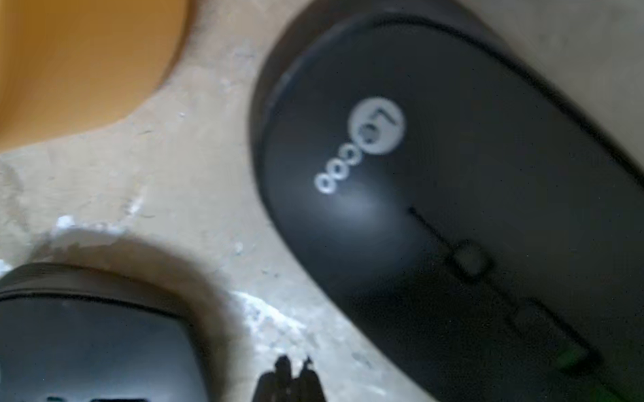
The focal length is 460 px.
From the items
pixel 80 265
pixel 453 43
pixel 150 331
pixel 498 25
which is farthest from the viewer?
pixel 80 265

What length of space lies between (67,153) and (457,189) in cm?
13.3

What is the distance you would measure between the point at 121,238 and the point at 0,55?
0.090 metres

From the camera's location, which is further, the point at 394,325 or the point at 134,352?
the point at 134,352

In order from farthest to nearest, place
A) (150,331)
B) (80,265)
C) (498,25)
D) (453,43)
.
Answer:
(80,265) → (150,331) → (498,25) → (453,43)

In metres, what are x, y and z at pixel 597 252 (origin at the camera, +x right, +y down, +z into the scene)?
(0.045, 0.007, 0.082)

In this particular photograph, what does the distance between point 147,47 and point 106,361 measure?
0.271ft

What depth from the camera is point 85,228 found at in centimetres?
15.6

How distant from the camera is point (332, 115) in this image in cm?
8.6

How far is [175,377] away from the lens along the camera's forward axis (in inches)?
5.16

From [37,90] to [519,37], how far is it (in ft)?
0.330

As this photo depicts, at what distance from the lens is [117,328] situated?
0.427ft

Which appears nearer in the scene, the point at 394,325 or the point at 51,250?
the point at 394,325

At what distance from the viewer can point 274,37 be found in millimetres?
117

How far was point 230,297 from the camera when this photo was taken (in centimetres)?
14.0

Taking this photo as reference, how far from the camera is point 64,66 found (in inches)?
3.40

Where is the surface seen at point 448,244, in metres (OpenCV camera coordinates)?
(0.022, 0.007, 0.087)

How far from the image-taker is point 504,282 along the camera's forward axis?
86mm

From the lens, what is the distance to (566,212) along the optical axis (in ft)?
0.267

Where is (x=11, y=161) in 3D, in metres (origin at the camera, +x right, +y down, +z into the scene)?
(-0.118, -0.014, 0.164)

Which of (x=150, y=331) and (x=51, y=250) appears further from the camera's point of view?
(x=51, y=250)

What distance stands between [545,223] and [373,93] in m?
0.035

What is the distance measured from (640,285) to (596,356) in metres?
0.014
